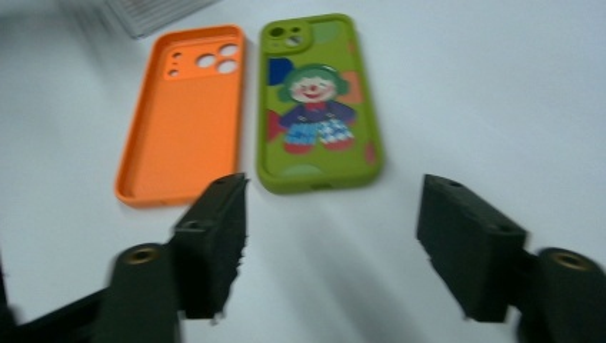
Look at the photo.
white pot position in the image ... No white pot visible.
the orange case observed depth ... 22.6 centimetres.
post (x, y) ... No post in view.
